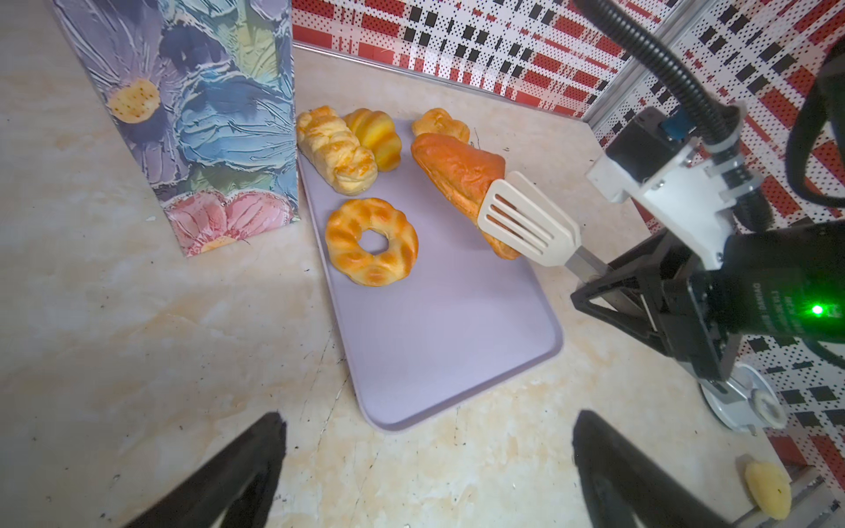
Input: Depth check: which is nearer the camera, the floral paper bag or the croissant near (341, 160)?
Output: the floral paper bag
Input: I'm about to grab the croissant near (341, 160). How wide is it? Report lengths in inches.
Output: 2.3 inches
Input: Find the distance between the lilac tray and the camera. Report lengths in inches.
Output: 13.0 inches
